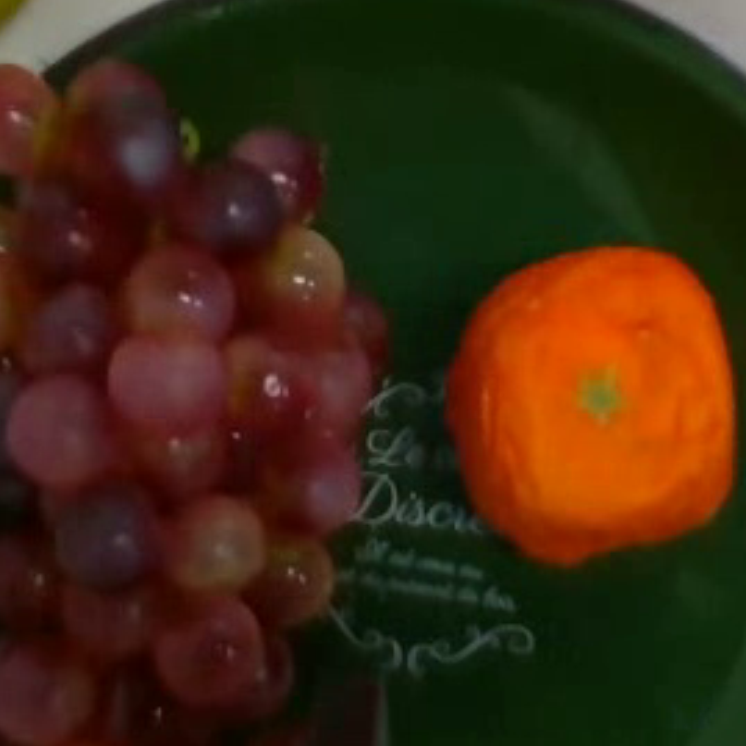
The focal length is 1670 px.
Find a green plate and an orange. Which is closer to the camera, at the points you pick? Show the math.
Green plate: at (653, 741), depth: about 34.9 cm
Orange: at (592, 389), depth: about 31.0 cm
Comparison: 31.0 < 34.9
Closer to the camera: orange
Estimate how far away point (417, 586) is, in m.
0.353
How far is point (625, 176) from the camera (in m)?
0.357
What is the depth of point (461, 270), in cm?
36.0
